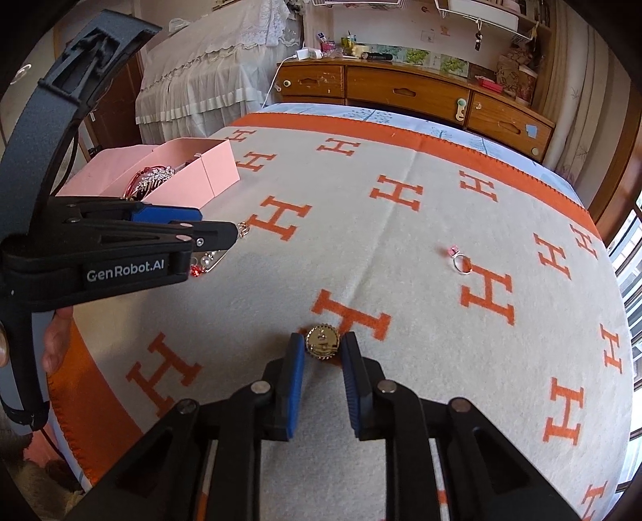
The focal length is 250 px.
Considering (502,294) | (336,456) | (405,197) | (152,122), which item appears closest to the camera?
(336,456)

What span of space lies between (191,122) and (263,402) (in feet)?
5.390

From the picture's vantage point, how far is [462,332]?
12.8 centimetres

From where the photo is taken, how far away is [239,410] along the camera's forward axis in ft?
0.214

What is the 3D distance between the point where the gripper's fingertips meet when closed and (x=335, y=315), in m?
0.019

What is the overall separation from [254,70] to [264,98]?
0.172m

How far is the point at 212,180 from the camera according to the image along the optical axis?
0.689 ft

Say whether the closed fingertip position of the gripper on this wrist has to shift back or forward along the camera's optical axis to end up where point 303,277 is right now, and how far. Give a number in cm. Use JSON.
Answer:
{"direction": "forward", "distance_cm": 2.9}

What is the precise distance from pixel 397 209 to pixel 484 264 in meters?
0.086

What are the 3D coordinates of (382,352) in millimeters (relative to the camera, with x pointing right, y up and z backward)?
(33, -41, -126)

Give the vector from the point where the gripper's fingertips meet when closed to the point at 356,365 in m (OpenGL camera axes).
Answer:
(0.013, 0.001, 0.038)

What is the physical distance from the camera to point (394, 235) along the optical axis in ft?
0.581

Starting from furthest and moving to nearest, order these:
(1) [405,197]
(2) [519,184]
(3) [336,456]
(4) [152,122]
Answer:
(4) [152,122]
(2) [519,184]
(1) [405,197]
(3) [336,456]

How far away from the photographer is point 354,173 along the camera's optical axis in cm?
23.2

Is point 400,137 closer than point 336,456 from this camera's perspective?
No

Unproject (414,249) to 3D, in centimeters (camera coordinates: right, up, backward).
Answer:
(6.7, 2.0, -16.8)

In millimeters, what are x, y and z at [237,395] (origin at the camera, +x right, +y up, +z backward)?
(-28, -40, -72)

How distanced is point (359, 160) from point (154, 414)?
29.4 cm

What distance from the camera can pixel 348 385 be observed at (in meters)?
0.092

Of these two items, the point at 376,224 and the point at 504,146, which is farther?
the point at 504,146

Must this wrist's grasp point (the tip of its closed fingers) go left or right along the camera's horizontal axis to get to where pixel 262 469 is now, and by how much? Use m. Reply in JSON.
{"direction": "left", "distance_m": 0.030}

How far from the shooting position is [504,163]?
264 millimetres

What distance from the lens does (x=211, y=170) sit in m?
0.203

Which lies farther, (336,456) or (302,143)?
(302,143)

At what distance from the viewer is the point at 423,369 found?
11.8 centimetres

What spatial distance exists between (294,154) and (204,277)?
0.614 ft

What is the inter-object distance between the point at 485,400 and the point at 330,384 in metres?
0.089
